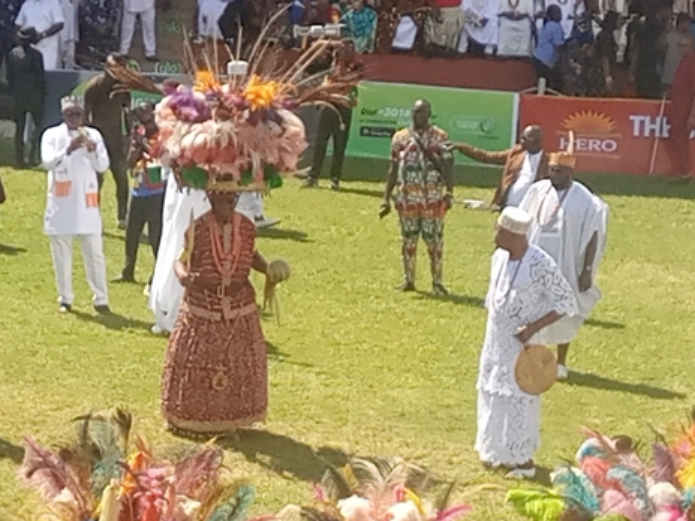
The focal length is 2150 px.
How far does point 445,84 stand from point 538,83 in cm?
100

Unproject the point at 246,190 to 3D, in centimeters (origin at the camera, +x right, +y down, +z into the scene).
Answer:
(-53, -37, 1133)

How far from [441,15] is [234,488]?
60.4 feet

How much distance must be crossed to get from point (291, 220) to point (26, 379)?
580 centimetres

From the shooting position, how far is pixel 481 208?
64.3 ft

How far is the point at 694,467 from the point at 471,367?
318 inches

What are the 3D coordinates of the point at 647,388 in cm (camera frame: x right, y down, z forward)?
(191, 81, 1381)

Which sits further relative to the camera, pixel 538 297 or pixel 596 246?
pixel 596 246

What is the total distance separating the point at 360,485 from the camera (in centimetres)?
590

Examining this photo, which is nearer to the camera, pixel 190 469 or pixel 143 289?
pixel 190 469

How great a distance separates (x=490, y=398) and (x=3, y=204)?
8024mm

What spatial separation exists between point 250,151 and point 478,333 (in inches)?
162

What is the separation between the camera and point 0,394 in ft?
41.7

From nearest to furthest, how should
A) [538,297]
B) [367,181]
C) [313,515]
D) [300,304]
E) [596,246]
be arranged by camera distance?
[313,515] → [538,297] → [596,246] → [300,304] → [367,181]

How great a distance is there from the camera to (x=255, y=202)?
1645 cm

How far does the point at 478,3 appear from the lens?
23650mm

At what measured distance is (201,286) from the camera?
11.6m

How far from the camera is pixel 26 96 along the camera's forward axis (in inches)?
827

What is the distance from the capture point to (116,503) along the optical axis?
18.2 ft

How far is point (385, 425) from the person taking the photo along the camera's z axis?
41.2ft

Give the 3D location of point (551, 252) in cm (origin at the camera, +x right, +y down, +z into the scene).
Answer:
(123, -5, 1306)

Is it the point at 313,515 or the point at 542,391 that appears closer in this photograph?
the point at 313,515

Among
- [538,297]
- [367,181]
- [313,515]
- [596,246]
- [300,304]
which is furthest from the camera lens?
[367,181]
